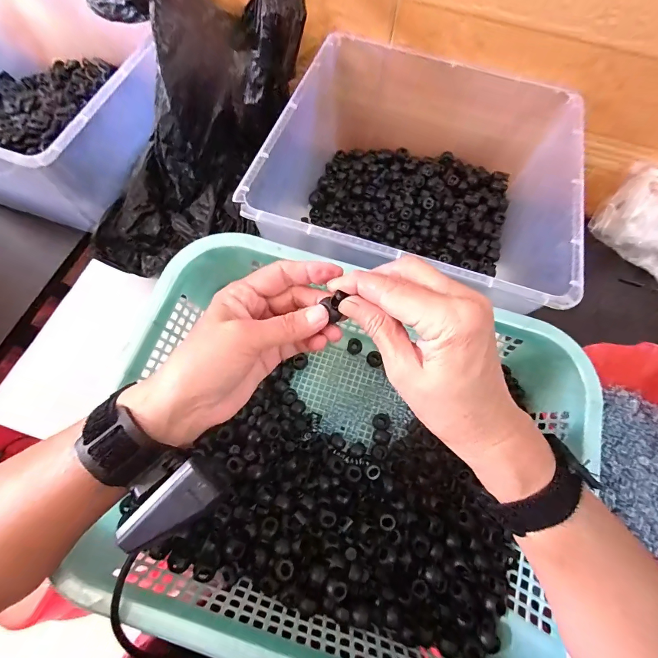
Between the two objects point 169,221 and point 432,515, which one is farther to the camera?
point 169,221

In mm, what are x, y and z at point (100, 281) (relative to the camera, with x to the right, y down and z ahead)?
(-301, -62, 453)

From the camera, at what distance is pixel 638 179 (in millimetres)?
439

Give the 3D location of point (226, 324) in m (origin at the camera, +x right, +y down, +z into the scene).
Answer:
(-0.065, -0.002, 0.217)

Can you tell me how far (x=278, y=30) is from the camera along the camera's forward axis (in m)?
0.354

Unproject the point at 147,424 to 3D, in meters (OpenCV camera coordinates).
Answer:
(-0.112, 0.059, 0.209)

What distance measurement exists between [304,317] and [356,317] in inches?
1.39

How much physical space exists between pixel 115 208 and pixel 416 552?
0.469m

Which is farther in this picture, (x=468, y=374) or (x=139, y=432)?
(x=139, y=432)

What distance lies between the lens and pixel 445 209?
0.451m

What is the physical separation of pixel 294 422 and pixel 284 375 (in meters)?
0.049

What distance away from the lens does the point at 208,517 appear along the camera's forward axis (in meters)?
0.290

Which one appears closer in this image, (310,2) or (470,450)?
(470,450)

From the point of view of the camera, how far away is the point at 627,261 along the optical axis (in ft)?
1.550

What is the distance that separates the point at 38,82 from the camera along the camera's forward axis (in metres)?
0.503

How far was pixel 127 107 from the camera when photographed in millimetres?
411

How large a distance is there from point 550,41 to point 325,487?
0.499 metres

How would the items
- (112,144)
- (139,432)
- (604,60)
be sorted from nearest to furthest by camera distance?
1. (139,432)
2. (604,60)
3. (112,144)

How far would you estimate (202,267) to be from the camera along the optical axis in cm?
31.9

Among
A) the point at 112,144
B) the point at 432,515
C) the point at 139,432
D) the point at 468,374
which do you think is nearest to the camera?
the point at 468,374

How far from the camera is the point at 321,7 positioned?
393mm

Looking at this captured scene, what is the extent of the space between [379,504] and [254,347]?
20.1 cm

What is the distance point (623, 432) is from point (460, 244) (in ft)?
0.897
